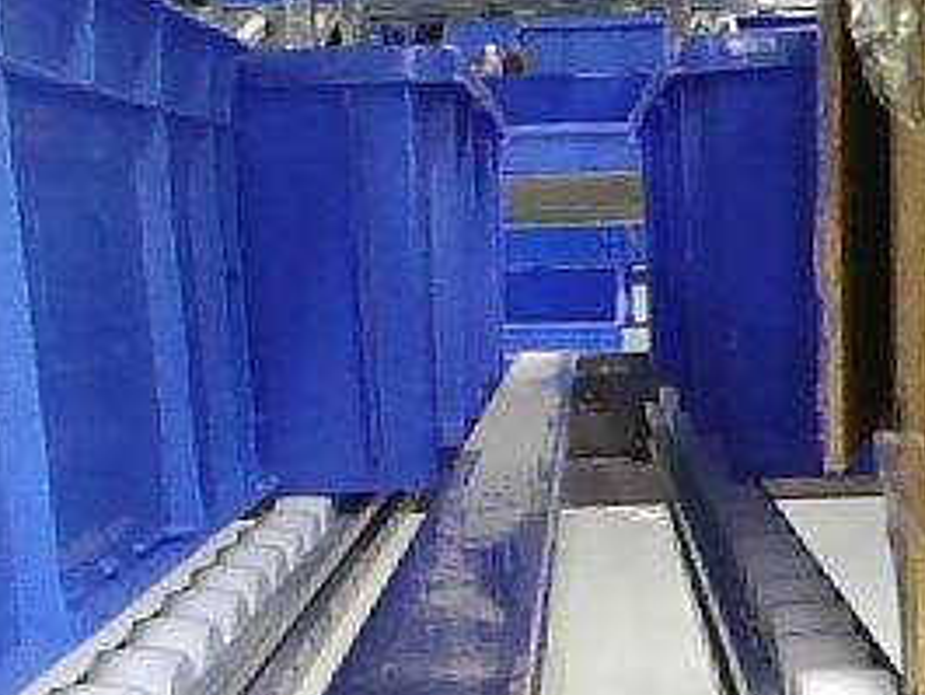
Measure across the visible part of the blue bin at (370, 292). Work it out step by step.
Actual size ≈ 17.1 cm
Opposite edges: (366, 50), (375, 490)
Apparent size = √((375 - 366)² + (490 - 50)²) = 440 px
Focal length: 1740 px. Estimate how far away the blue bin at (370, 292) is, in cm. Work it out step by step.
Distance = focal length · actual size / apparent size = 1740 · 17.1 / 440 = 67.6 cm
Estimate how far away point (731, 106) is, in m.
0.670
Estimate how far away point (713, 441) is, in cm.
73.7
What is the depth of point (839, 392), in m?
0.382
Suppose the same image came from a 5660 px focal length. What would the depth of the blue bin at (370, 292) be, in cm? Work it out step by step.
Distance = focal length · actual size / apparent size = 5660 · 17.1 / 440 = 220.0 cm
